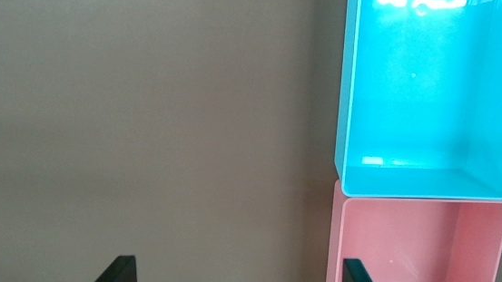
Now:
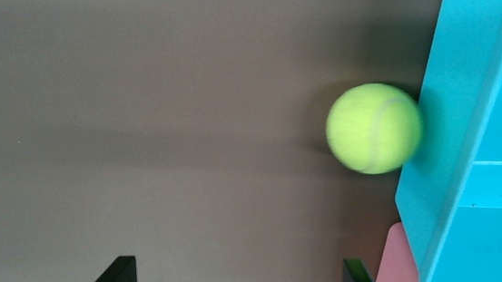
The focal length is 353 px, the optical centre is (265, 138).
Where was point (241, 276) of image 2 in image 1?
[248, 219]
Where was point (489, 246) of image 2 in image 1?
[386, 179]
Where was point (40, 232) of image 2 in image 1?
[126, 188]
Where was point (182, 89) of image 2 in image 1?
[220, 96]
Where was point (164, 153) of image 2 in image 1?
[207, 133]
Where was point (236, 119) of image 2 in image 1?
[247, 112]
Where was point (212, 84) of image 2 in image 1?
[236, 94]
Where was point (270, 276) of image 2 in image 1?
[266, 219]
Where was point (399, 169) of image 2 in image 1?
[336, 141]
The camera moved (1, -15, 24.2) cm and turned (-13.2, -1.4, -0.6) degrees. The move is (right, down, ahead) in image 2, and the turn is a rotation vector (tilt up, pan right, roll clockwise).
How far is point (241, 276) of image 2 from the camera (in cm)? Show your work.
In image 1: (248, 219)
Lens distortion: small
Corrected for the turn = (248, 219) rotated by (13.2, 1.4, 0.6) degrees = (257, 136)
Parallax in y = 136 − 276 = -140 px
Pixels from centre = 136 − 138 = -2 px
Depth = (focal length × move down − pixels from centre × move ahead) / parallax = (353 × (-15) − (-2) × 24.2) / (-140) = (-5295 − (-48.4)) / (-140) = -5246.6 / (-140) = 37.5 cm
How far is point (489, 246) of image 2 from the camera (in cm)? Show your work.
In image 1: (386, 179)
Lens distortion: small
Corrected for the turn = (386, 179) rotated by (13.2, 1.4, 0.6) degrees = (396, 99)
Parallax in y = 99 − 246 = -147 px
Pixels from centre = 99 − 138 = -39 px
Depth = (focal length × move down − pixels from centre × move ahead) / parallax = (353 × (-15) − (-39) × 24.2) / (-147) = (-5295 − (-943.8)) / (-147) = -4351.2 / (-147) = 29.6 cm
